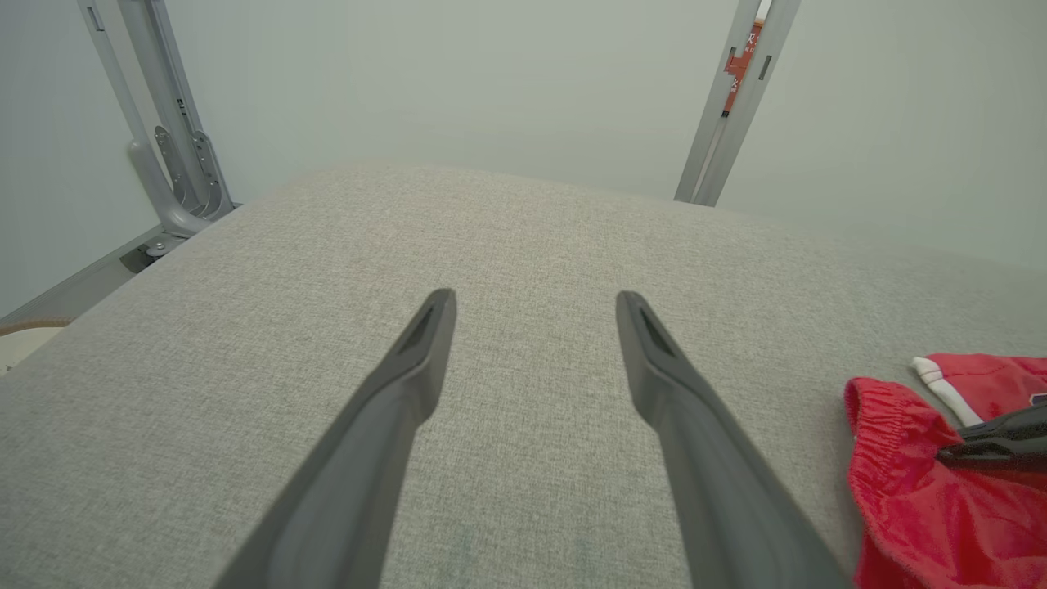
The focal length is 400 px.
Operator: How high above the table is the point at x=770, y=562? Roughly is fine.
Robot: About 131 mm.
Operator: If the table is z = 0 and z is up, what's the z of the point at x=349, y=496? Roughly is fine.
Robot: About 123 mm.
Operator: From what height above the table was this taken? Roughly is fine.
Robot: About 188 mm.
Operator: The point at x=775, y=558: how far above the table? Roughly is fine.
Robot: About 131 mm.
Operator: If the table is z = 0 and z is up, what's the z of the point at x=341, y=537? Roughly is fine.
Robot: About 123 mm.
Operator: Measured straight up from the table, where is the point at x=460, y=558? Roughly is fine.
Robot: About 0 mm.
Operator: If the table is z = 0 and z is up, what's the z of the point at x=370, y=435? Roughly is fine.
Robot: About 123 mm.
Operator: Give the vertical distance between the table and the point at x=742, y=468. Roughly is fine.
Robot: About 129 mm.
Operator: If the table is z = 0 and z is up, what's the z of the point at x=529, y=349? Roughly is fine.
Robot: About 0 mm.
